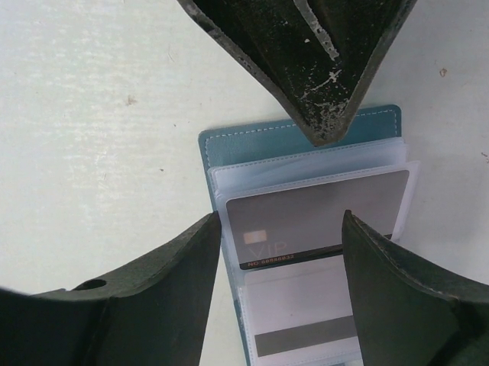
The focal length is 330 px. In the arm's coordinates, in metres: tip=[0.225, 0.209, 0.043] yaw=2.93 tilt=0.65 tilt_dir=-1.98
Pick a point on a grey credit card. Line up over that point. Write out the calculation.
Grey credit card: pixel (284, 221)
Where the gripper would land: (275, 207)
Error right in the image ≈ 0.005 m
Error up in the image ≈ -0.007 m
Image right, in the arm's axes = (cos(yaw), sin(yaw)) = (cos(2.93), sin(2.93)) = (-0.978, 0.210)
Image up, in the arm's axes = (-sin(yaw), cos(yaw)) = (-0.210, -0.978)
Move = error right × image right + error up × image up = 0.005 × (-0.978, 0.210) + (-0.007) × (-0.210, -0.978) = (-0.003, 0.008) m
Goal = tip + move = (0.225, 0.209) + (-0.003, 0.008) = (0.222, 0.217) m
Distance to move = √((-0.003)² + 0.008²) = 0.009 m
Lined up before moving (within 0.02 m)? 0.009 < 0.02, so yes
